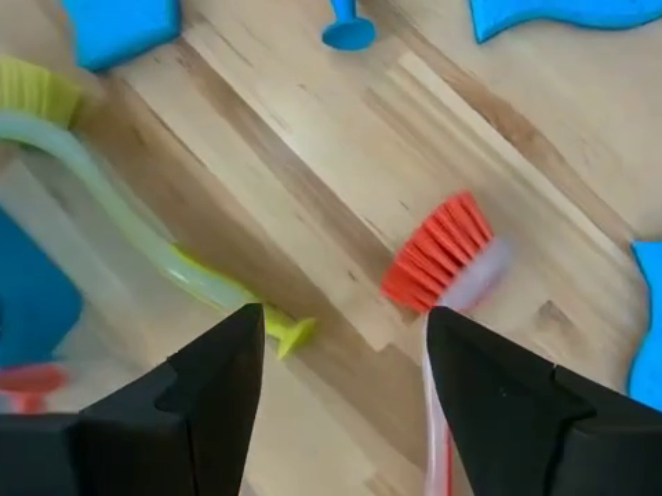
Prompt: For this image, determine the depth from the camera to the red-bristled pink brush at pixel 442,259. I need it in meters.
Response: 0.223

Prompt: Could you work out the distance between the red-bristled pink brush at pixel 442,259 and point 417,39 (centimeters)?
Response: 13.1

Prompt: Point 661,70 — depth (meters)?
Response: 0.242

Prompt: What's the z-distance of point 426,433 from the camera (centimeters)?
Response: 24.5

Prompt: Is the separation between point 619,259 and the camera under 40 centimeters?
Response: Yes

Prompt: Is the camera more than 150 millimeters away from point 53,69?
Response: Yes

